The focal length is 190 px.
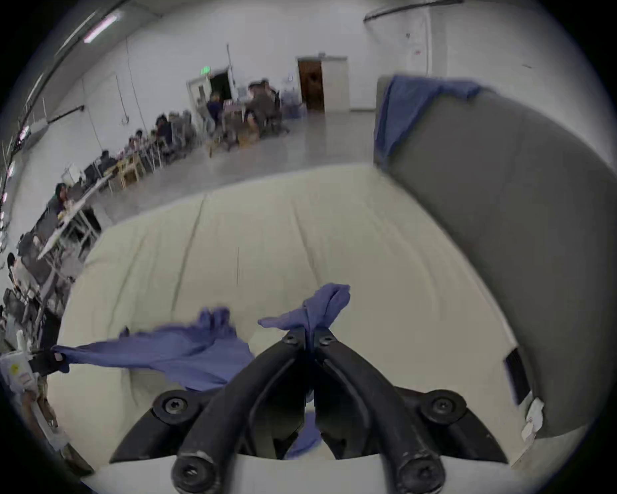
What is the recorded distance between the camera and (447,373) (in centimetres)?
27.5

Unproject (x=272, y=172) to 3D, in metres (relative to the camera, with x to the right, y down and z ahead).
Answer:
(-0.436, -0.907, 2.165)

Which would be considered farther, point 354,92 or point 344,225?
point 354,92

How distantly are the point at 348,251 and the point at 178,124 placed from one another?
4.71 meters

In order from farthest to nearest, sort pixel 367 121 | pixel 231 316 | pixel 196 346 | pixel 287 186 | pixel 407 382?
pixel 367 121 > pixel 287 186 > pixel 231 316 > pixel 196 346 > pixel 407 382

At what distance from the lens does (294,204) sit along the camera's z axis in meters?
0.73

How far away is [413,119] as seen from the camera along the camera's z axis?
1.642 feet

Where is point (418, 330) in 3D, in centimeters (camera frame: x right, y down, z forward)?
(25.3, 19.1, 36.0)

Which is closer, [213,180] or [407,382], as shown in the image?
[407,382]

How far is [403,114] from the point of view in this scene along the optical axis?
0.53 m

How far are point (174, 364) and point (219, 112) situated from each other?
3777 millimetres

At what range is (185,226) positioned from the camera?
70.7 centimetres

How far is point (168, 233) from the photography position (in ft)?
2.25

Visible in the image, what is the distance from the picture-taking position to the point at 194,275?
0.52 m

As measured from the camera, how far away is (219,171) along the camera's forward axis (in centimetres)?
244.6

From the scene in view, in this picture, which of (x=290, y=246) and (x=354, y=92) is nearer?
(x=290, y=246)

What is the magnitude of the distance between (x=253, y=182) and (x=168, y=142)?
4.03 meters

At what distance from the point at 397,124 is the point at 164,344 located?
1.03m

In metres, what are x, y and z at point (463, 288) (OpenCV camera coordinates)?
(0.436, 0.117, 0.405)

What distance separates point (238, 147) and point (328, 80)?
4.37m

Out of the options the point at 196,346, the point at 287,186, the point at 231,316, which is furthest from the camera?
the point at 287,186

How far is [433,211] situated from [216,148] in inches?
163.55

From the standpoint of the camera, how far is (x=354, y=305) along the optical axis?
42.4 cm
